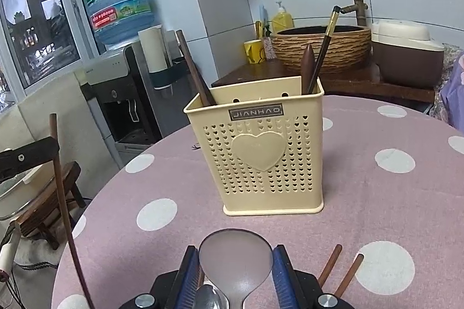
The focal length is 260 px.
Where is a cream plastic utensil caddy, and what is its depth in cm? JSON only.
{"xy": [261, 137], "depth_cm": 25.6}
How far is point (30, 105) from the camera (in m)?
0.73
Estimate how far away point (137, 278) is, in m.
0.29
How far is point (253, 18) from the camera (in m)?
1.08
